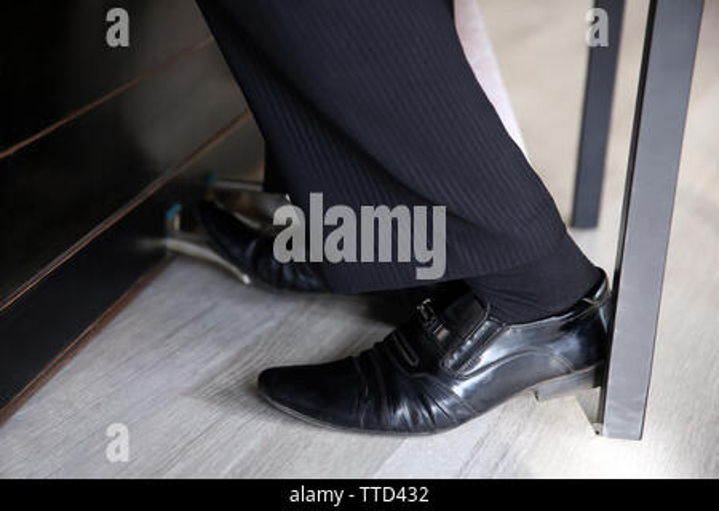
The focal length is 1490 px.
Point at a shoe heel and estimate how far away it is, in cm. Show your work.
Pixel: (569, 384)
Edge pixels: (534, 395), (603, 372)
Size in pixels = sqrt((603 - 534)**2 + (395 - 372)**2) = 73 px
Physical size ~ 6.3 cm
Depth = focal length * physical size / size in pixels = 1490 * 6.3 / 73 = 128.6 cm
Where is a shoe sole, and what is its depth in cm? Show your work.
Pixel: (537, 390)
Edge pixels: (269, 403), (601, 384)
Size in pixels = sqrt((601 - 269)**2 + (403 - 384)**2) = 333 px
Physical size ~ 29.0 cm
Depth = focal length * physical size / size in pixels = 1490 * 29.0 / 333 = 129.8 cm
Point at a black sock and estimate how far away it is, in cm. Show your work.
Pixel: (539, 285)
Edge pixels: (480, 297), (598, 269)
Size in pixels = sqrt((598 - 480)**2 + (297 - 269)**2) = 121 px
Physical size ~ 10.2 cm
Depth = focal length * physical size / size in pixels = 1490 * 10.2 / 121 = 125.6 cm
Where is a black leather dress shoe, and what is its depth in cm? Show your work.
Pixel: (448, 369)
Edge pixels: (272, 401), (604, 334)
Size in pixels = sqrt((604 - 272)**2 + (401 - 334)**2) = 339 px
Physical size ~ 29.0 cm
Depth = focal length * physical size / size in pixels = 1490 * 29.0 / 339 = 127.5 cm
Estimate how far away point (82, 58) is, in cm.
134.2
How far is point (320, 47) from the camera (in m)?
1.092
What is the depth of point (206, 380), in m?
1.359
